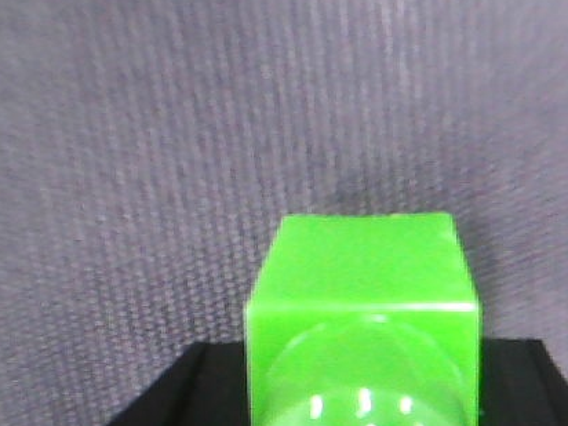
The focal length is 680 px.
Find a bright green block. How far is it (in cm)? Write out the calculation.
Location: (363, 313)
Endpoints: (250, 383), (477, 383)
Size in pixels = 477 - 250 = 227 px
Actual size ≈ 2.9 cm
Distance from the camera = focal length × actual size / size in pixels = 680 × 2.9 / 227 = 8.7 cm
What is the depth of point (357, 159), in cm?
13.8
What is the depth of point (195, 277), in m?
0.15
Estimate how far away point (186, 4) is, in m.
0.13
